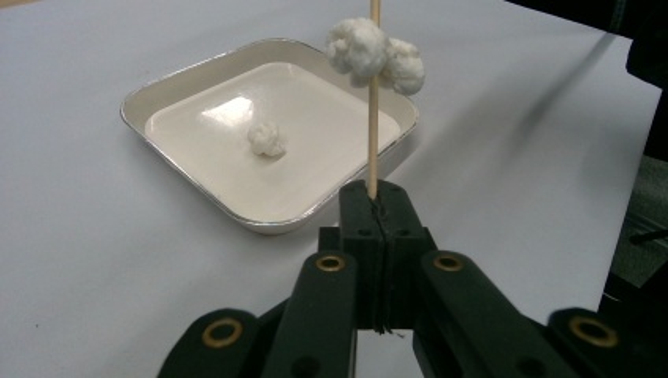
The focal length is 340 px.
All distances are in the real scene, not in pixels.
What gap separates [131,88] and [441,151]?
0.230m

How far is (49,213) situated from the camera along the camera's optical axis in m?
0.175

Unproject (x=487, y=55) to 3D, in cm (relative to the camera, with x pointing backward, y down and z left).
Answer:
(-33.9, -13.3, -15.3)

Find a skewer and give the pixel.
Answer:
[374, 118]

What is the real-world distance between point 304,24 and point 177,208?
25.3cm

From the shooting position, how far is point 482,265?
17.7 cm

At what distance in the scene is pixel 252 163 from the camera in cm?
20.8

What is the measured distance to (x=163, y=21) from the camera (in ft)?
1.072

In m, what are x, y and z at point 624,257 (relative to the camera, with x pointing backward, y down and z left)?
(-0.920, 0.185, -0.787)

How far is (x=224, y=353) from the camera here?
5.3 centimetres

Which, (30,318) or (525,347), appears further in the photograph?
(30,318)

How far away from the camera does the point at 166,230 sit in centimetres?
17.4

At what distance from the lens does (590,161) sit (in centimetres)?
24.1

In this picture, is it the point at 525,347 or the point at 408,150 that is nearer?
the point at 525,347

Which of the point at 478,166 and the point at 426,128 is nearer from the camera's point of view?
the point at 478,166

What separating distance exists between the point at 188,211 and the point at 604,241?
234 millimetres

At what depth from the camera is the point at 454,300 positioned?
6.0 centimetres

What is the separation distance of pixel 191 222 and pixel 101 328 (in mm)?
59

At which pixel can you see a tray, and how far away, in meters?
(232, 175), 0.201 meters
